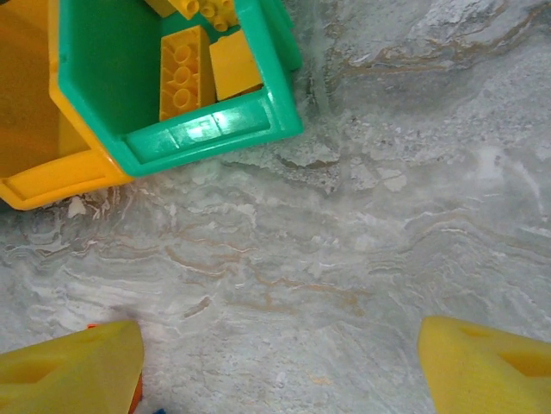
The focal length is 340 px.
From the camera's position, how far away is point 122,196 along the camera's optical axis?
265 millimetres

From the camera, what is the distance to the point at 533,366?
7.1 cm

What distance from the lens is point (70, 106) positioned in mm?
191

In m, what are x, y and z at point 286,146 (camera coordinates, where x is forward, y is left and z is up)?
(0.213, -0.006, 0.039)

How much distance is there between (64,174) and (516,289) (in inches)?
11.02

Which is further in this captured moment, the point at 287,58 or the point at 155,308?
the point at 155,308

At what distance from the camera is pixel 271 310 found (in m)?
0.20

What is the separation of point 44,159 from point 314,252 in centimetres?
24.5

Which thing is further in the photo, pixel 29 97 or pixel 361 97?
pixel 29 97

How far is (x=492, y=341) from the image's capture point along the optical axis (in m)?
0.07

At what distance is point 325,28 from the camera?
0.21 meters

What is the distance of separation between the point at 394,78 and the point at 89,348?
0.629 feet

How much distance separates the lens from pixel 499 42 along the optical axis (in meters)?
0.17

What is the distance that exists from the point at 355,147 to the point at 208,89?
103 millimetres

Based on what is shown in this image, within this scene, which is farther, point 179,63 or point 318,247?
point 179,63

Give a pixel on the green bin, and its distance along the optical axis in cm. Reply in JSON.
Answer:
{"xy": [207, 129], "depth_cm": 19.0}

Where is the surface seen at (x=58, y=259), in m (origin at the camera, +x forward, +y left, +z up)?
(0.286, 0.188, -0.044)

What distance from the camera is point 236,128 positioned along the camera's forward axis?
0.610 feet
